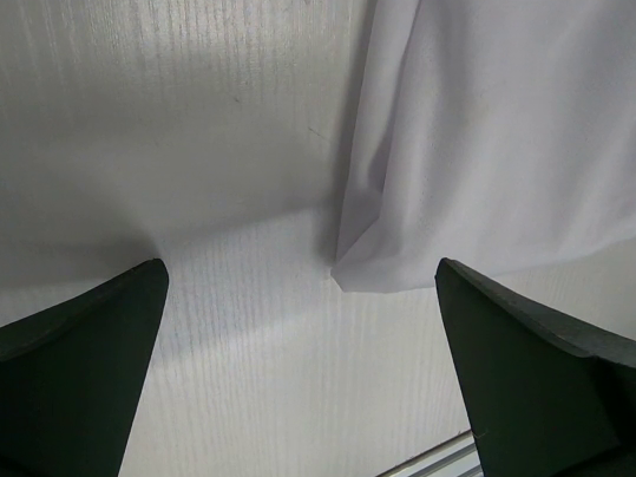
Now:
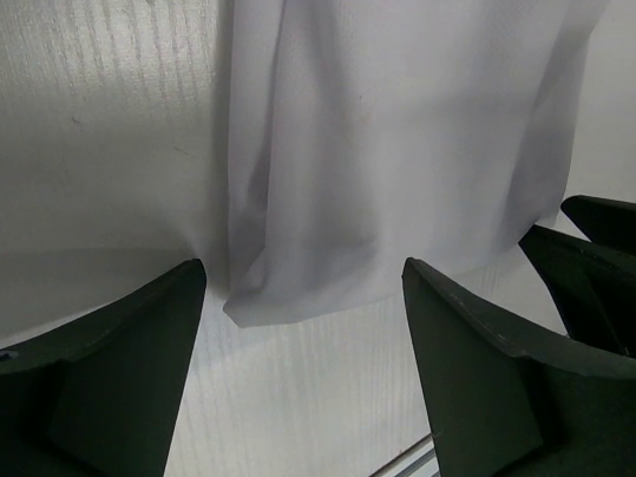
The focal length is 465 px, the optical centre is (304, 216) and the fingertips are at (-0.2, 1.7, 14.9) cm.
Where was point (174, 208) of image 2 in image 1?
[301, 184]
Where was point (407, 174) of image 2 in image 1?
[508, 169]
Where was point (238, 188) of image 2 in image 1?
[358, 169]
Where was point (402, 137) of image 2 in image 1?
[509, 135]
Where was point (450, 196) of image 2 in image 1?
[542, 195]
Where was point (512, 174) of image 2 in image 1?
[604, 181]
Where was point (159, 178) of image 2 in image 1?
[294, 155]
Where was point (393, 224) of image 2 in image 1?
[487, 215]
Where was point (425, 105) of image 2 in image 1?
[534, 108]
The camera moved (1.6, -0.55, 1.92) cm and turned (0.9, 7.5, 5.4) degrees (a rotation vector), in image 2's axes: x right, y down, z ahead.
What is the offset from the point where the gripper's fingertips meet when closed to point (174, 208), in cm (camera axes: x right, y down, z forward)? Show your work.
In image 1: (301, 184)
Lens distortion: small
Corrected for the turn = (301, 184) rotated by (-0.9, -7.5, -5.4) degrees = (237, 194)
Shift in x = 237 - 174 = 63 px
Pixels from centre = 237 - 304 = -67 px
Depth = (focal length · move right - pixels from centre · move ahead) / shift = (465 · 1.6 - (-67) · 1.92) / 63 = (744 - (-128.64)) / 63 = 872.64 / 63 = 13.9 cm
Right of the camera = (x - centre x) · depth / focal length = (174 - 304) · 13.9 / 465 = -3.9 cm
Down from the camera = (y - centre y) · depth / focal length = (208 - 216) · 13.9 / 465 = -0.2 cm
Offset = (right, down, depth) - fingertips = (-3.9, -0.2, 13.9) - (-0.2, 1.7, 14.9) = (-3.7, -1.9, -1.0) cm
Between the fingers? no
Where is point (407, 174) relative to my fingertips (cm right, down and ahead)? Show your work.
In image 1: (508, 169)
Lens distortion: small
Corrected for the turn = (508, 169) rotated by (-0.9, -7.5, -5.4) degrees = (434, 163)
Shift in x = 434 - 407 = 27 px
Pixels from centre = 434 - 304 = 130 px
Depth = (focal length · move right - pixels from centre · move ahead) / shift = (465 · 1.6 - 130 · 1.92) / 27 = (744 - 249.6) / 27 = 494.4 / 27 = 18.3 cm
Right of the camera = (x - centre x) · depth / focal length = (407 - 304) · 18.3 / 465 = 4.1 cm
Down from the camera = (y - centre y) · depth / focal length = (174 - 216) · 18.3 / 465 = -1.7 cm
Offset = (right, down, depth) - fingertips = (4.1, -1.7, 18.3) - (-0.2, 1.7, 14.9) = (4.3, -3.4, 3.4) cm
Between the fingers? no
